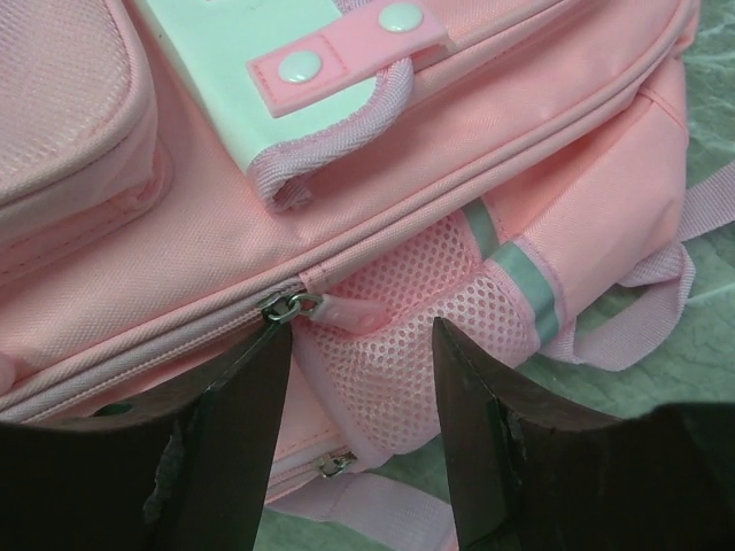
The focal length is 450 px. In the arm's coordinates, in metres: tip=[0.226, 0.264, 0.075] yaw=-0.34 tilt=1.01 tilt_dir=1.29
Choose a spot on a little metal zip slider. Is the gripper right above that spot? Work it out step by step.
Little metal zip slider: at (358, 316)
Going straight down, the gripper lands at: (360, 329)
Error right in the image ≈ 0.001 m
Error up in the image ≈ 0.004 m
Image right, in the arm's axes = (cos(yaw), sin(yaw)) = (cos(-0.34), sin(-0.34)) = (0.943, -0.333)
Image up, in the arm's axes = (-sin(yaw), cos(yaw)) = (0.333, 0.943)
Move = error right * image right + error up * image up = 0.001 * (0.943, -0.333) + 0.004 * (0.333, 0.943) = (0.002, 0.003) m
New position = tip + move = (0.226, 0.264) + (0.002, 0.003) = (0.228, 0.267) m
Distance to move = sqrt(0.002^2 + 0.003^2) = 0.004 m
Lined up (within 0.02 m)? 0.004 < 0.02, so yes
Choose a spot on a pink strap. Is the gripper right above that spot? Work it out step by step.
Pink strap: at (384, 510)
Going straight down, the gripper lands at: (360, 329)
Error right in the image ≈ 0.001 m
Error up in the image ≈ -0.081 m
Image right, in the arm's axes = (cos(yaw), sin(yaw)) = (cos(-0.34), sin(-0.34)) = (0.943, -0.333)
Image up, in the arm's axes = (-sin(yaw), cos(yaw)) = (0.333, 0.943)
Move = error right * image right + error up * image up = 0.001 * (0.943, -0.333) + (-0.081) * (0.333, 0.943) = (-0.026, -0.077) m
New position = tip + move = (0.226, 0.264) + (-0.026, -0.077) = (0.200, 0.187) m
Distance to move = sqrt((-0.026)^2 + (-0.077)^2) = 0.081 m
Lined up (within 0.02 m)? 0.081 >= 0.02, so no
